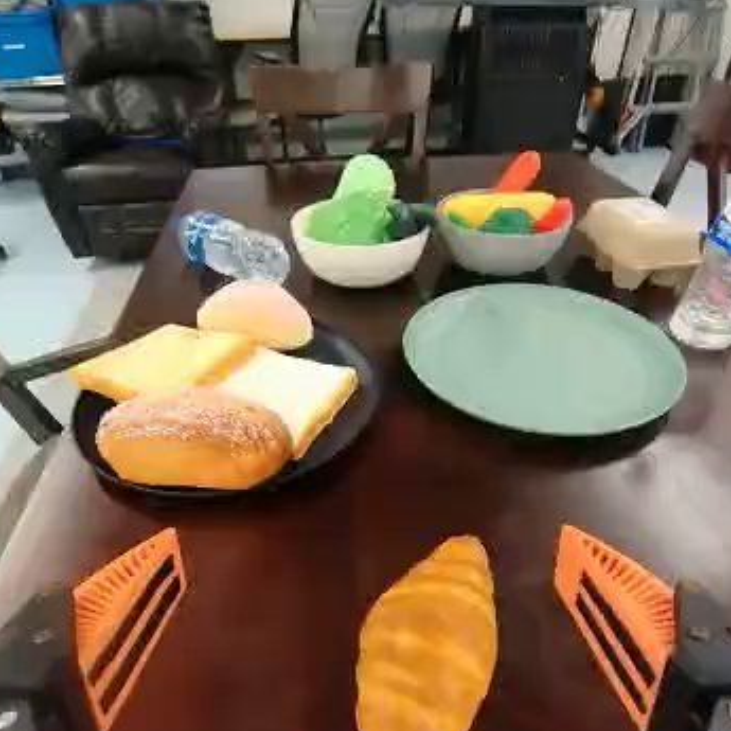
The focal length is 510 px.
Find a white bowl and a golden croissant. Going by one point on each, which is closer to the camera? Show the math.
White bowl: at (357, 265), depth ≈ 56.3 cm
Golden croissant: at (426, 636), depth ≈ 23.9 cm
Depths: 23.9 < 56.3
Closer: golden croissant
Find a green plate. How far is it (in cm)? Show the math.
Location: (530, 359)
Edge pixels: (404, 332), (683, 387)
Size in the image = √((683 - 404)² + (387 - 332)²) = 284 px
Physical size ≈ 25.2 cm
Depth = focal length × physical size / size in the image = 510 × 25.2 / 284 = 45.3 cm
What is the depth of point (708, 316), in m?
0.489
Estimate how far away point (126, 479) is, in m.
0.349
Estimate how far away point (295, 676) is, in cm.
26.8
